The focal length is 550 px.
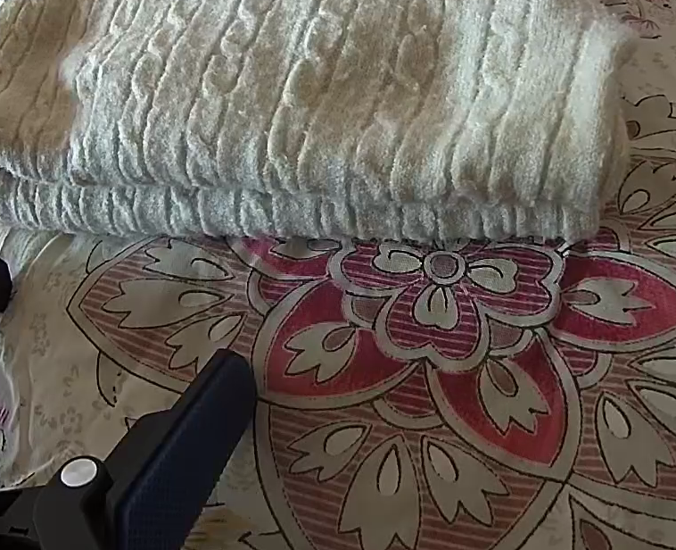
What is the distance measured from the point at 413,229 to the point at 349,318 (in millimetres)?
23

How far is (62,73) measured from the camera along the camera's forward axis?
0.425 feet

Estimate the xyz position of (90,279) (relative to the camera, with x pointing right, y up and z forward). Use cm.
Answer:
(-6.7, -0.3, 13.7)

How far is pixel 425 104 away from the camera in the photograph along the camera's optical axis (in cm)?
10.1

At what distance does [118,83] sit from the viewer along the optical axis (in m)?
0.12

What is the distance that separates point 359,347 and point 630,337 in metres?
0.06

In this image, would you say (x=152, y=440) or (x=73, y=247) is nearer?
(x=152, y=440)

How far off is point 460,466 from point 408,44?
84 mm

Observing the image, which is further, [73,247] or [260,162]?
[73,247]

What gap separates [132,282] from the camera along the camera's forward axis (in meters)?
0.13

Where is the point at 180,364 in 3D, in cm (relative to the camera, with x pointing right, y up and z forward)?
(-3.6, -2.0, 11.9)

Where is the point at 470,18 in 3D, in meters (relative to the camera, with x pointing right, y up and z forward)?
(0.026, 0.054, 0.104)

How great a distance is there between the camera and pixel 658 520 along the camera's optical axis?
0.260 ft

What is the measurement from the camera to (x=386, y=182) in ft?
0.33

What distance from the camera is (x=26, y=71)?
0.433 ft

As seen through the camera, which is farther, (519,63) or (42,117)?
(42,117)

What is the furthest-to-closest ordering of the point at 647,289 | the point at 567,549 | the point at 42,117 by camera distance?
the point at 42,117 → the point at 647,289 → the point at 567,549

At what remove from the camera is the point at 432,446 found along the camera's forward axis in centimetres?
9.7

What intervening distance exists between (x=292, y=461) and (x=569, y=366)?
56 mm

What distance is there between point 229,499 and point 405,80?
8.9cm

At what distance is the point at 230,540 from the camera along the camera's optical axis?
9.6 centimetres

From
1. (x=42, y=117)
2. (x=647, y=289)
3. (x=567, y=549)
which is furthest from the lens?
(x=42, y=117)
